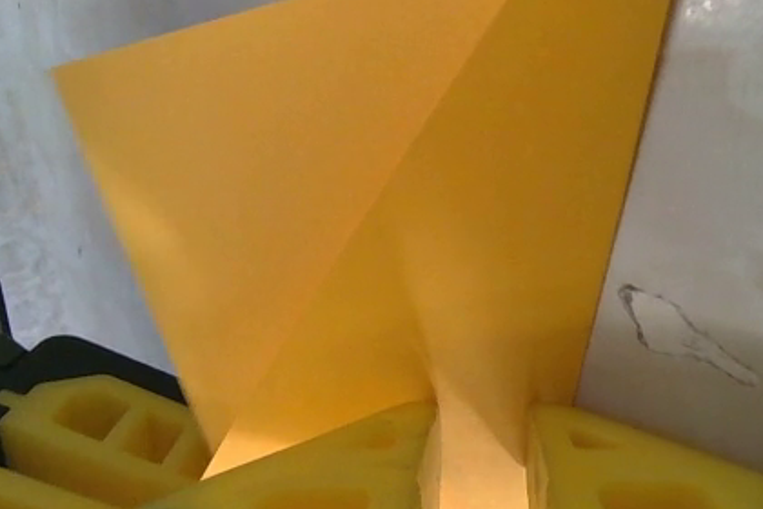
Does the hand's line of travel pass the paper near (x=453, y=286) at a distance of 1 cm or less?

no

